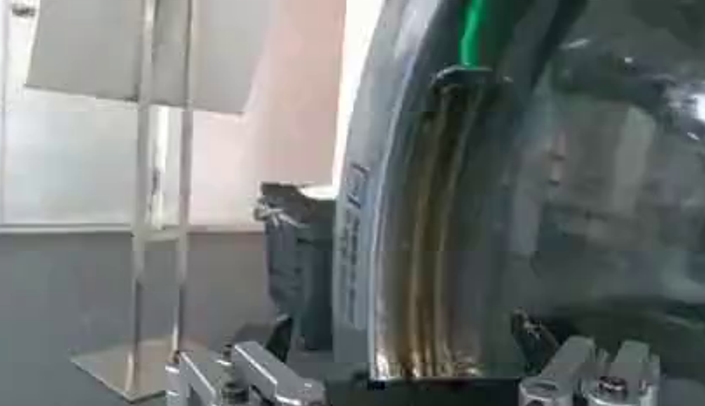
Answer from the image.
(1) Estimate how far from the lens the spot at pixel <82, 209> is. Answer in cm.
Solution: 340 cm
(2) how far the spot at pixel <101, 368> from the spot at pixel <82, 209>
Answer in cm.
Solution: 207 cm
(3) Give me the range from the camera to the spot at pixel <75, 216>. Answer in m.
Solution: 3.38 m
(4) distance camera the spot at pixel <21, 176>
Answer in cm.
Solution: 323 cm
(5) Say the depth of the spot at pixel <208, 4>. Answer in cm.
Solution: 149 cm
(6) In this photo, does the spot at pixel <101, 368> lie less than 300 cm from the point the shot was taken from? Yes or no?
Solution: yes
